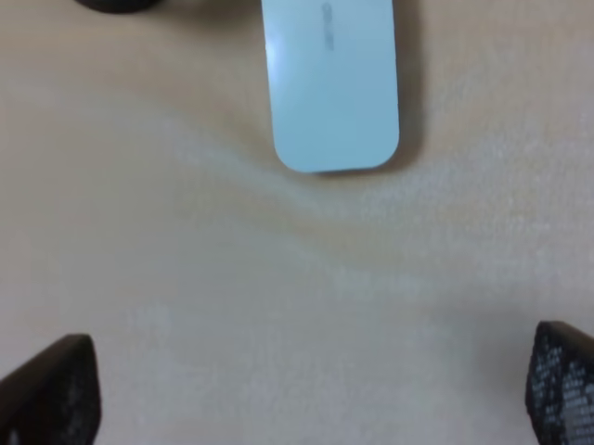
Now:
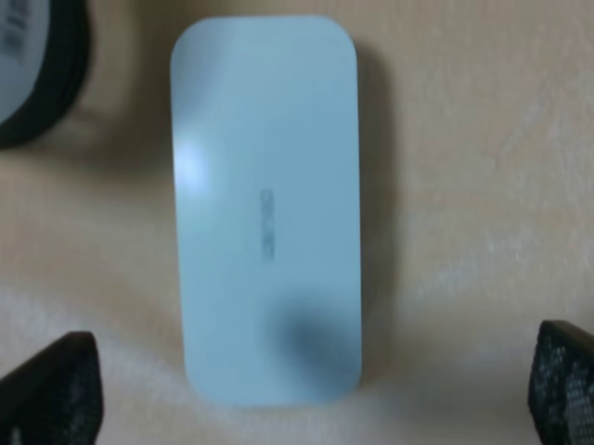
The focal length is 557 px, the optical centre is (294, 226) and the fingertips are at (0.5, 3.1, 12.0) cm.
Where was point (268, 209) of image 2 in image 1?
[328, 16]
